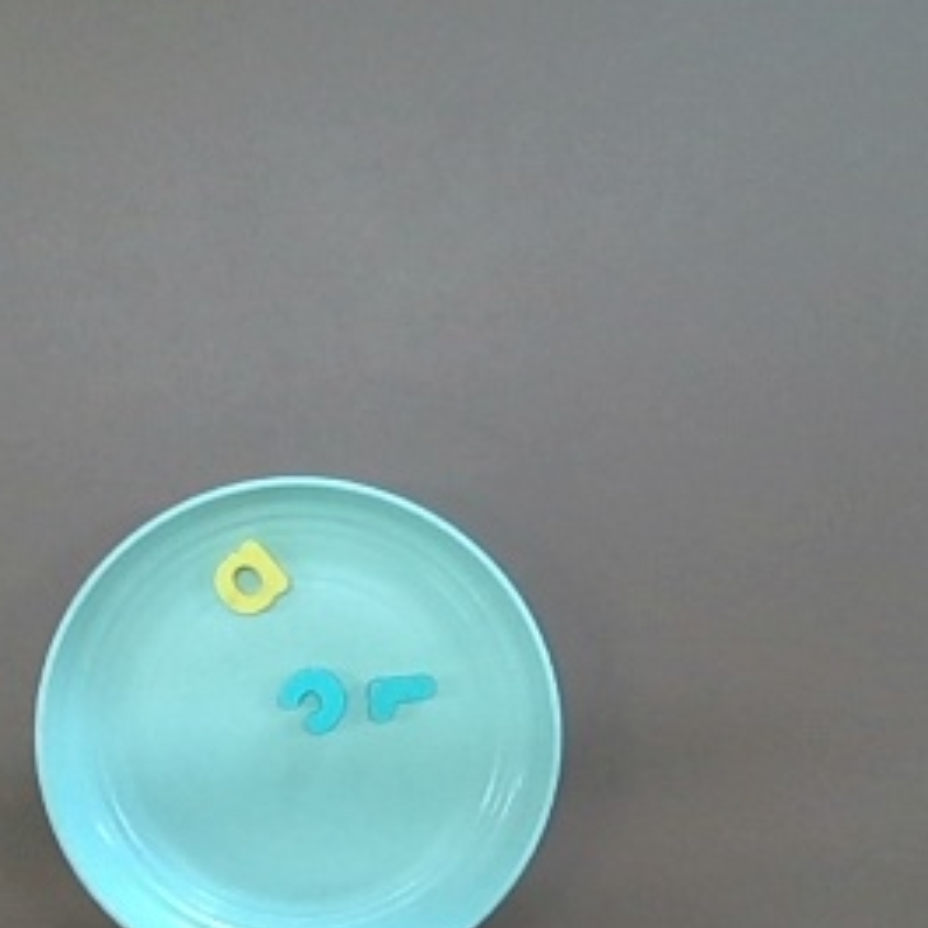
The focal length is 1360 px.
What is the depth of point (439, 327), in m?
0.516
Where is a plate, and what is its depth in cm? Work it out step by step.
Position in the image: (299, 695)
Opposite edges: (36, 735), (558, 735)
Span in the image = 558 − 36 = 522 px
True span ≈ 19.6 cm
Distance = focal length × true span / span in the image = 1360 × 19.6 / 522 = 51.1 cm
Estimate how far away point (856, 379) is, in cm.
52.0
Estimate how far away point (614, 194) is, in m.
0.510
